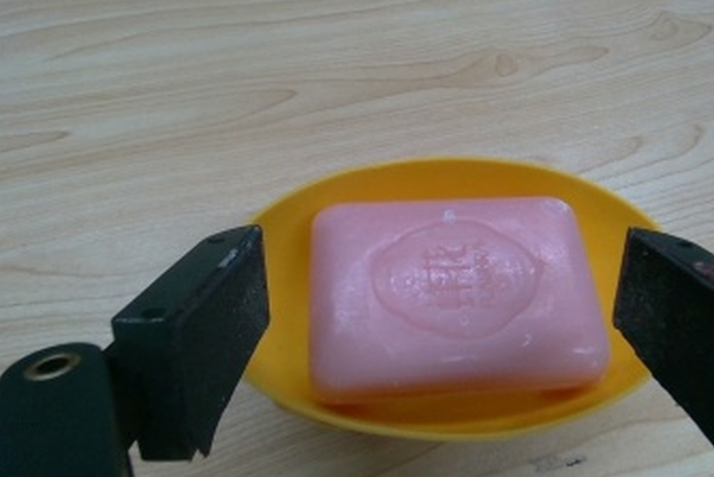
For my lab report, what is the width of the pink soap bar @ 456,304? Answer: 5.0 centimetres
